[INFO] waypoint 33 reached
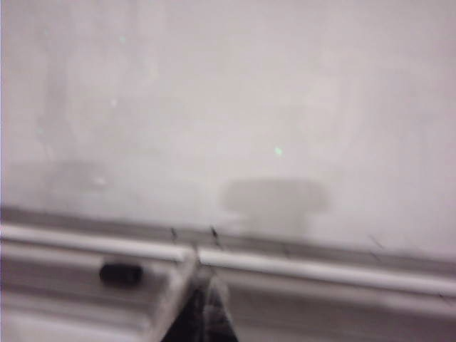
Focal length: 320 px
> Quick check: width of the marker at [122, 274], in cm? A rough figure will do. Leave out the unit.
2
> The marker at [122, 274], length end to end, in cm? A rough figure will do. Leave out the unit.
4
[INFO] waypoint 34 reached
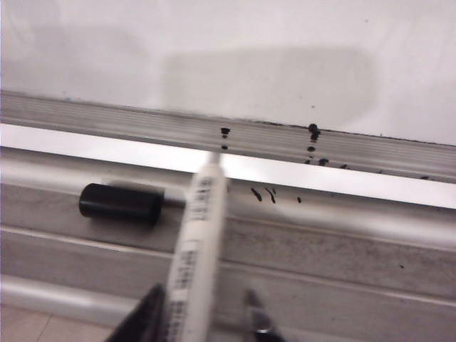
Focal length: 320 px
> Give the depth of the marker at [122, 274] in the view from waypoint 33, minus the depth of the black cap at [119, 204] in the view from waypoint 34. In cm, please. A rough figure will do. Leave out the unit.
14
